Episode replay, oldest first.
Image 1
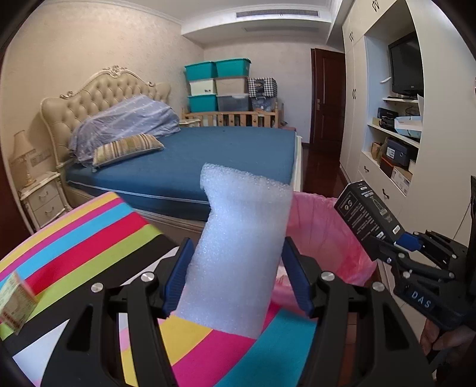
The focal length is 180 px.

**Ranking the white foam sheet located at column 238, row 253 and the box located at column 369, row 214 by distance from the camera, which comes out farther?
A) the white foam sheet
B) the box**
B

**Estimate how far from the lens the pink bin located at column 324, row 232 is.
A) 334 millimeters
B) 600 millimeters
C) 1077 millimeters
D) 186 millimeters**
A

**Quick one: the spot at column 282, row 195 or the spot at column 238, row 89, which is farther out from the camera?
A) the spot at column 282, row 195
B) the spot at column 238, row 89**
B

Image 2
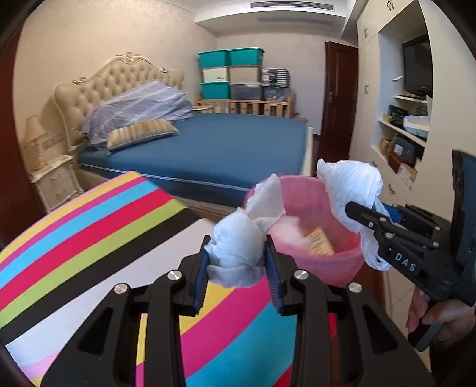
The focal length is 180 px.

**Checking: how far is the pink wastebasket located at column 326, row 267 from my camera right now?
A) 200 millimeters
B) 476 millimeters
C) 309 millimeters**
A

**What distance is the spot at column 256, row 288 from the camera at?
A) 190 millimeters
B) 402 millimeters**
A

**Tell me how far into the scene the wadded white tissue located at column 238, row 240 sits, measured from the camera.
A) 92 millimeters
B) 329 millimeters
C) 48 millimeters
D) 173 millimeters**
A

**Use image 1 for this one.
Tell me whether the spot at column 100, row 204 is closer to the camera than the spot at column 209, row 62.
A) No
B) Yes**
B

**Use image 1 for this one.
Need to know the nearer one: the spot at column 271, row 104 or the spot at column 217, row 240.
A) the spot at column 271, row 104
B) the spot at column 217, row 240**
B

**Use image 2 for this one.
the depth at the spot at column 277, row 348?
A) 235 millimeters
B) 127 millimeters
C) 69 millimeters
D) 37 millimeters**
B

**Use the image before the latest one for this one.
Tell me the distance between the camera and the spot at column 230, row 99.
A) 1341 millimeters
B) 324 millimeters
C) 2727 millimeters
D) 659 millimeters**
C

